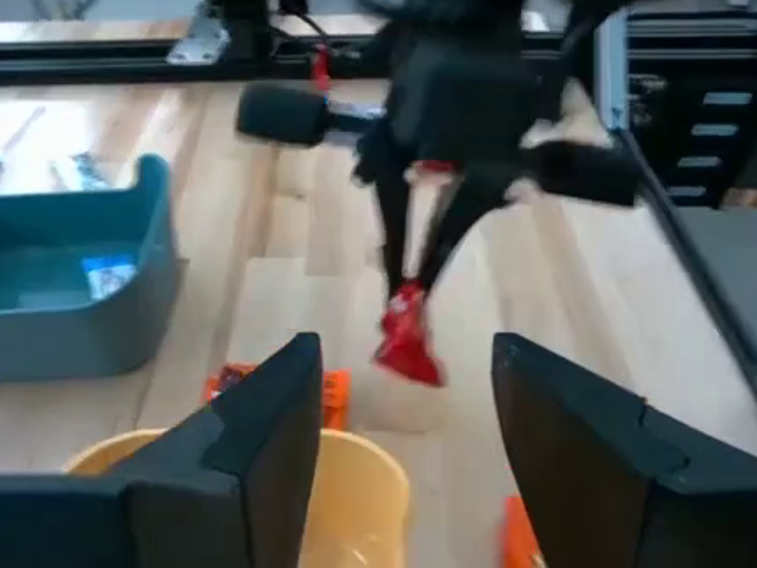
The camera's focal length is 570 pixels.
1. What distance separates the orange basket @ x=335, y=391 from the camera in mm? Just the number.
328
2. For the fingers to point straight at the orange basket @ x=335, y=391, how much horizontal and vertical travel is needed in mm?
23 to the left, 129 down
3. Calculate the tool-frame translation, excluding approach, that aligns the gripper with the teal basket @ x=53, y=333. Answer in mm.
172 to the left, 86 down
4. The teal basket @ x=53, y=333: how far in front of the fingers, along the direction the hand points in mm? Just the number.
173
